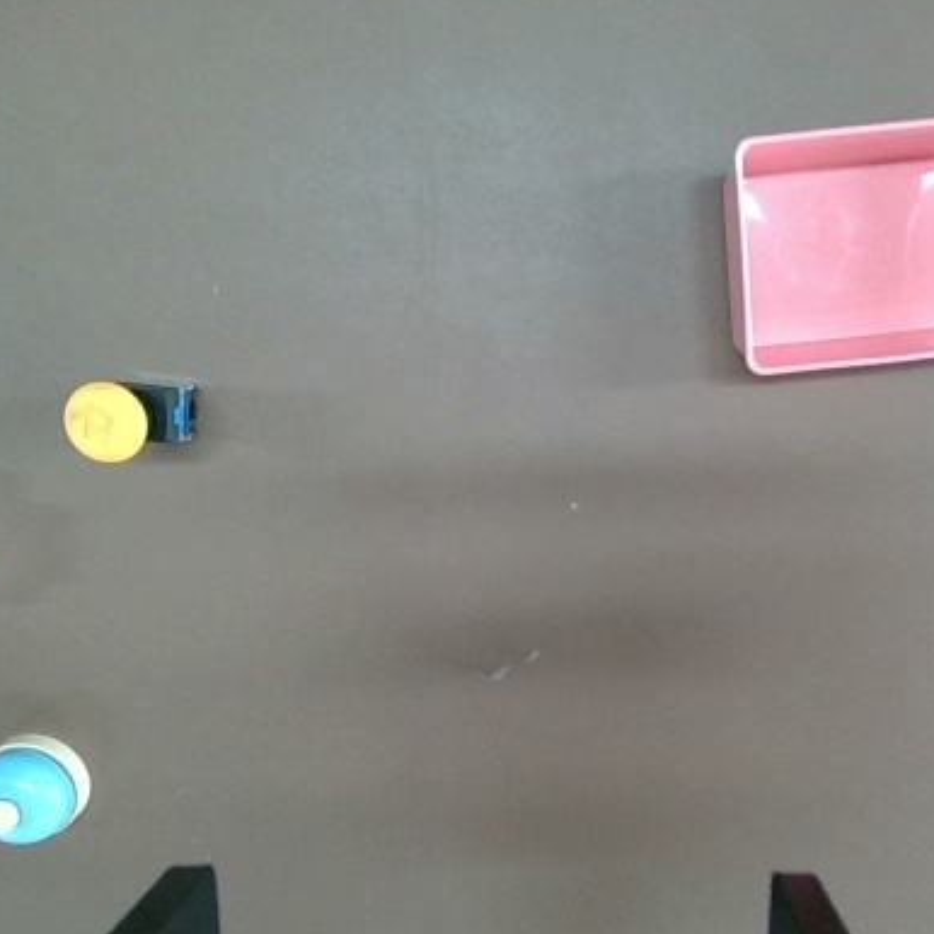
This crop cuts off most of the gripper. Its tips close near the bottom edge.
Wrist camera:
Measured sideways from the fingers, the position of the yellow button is 0.207 m to the left.
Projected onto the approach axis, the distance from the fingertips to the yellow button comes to 0.298 m.
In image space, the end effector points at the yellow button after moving up.
